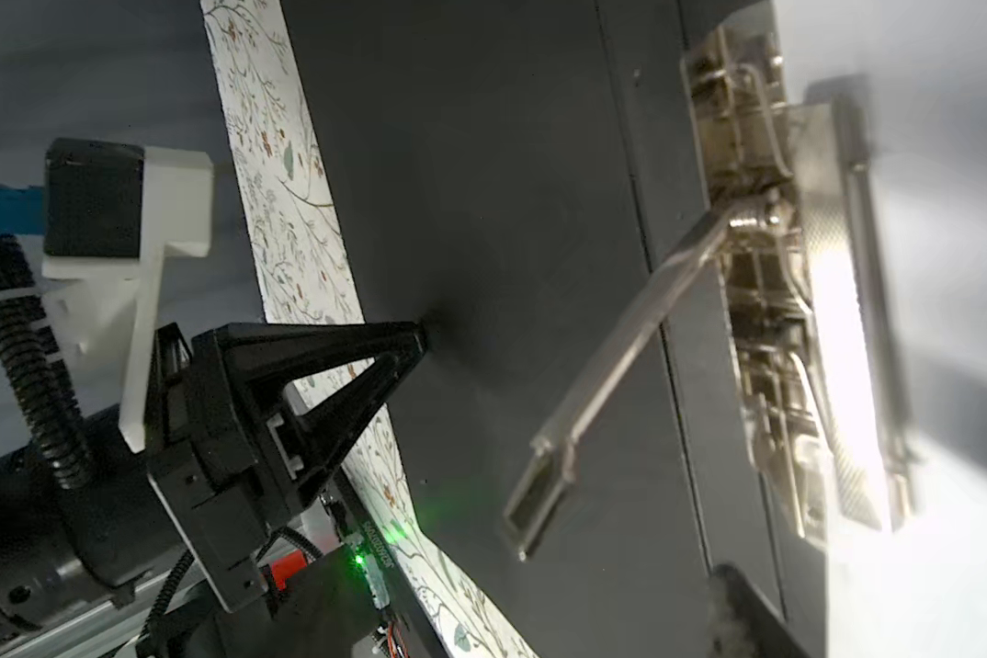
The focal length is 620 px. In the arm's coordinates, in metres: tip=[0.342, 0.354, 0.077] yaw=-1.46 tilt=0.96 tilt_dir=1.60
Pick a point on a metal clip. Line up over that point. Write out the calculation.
Metal clip: at (788, 236)
Where the gripper would land: (764, 442)
Error right in the image ~ -0.001 m
Error up in the image ~ 0.042 m
Image right, in the arm's axes = (cos(yaw), sin(yaw)) = (cos(-1.46), sin(-1.46)) = (0.111, -0.994)
Image up, in the arm's axes = (-sin(yaw), cos(yaw)) = (0.994, 0.111)
Move = error right * image right + error up * image up = -0.001 * (0.111, -0.994) + 0.042 * (0.994, 0.111) = (0.042, 0.006) m
Target = tip + move = (0.342, 0.354) + (0.042, 0.006) = (0.384, 0.360) m
Distance to move = sqrt(0.042**2 + 0.006**2) = 0.042 m
Lined up to begin with (within 0.02 m)? 0.042 >= 0.02, so no
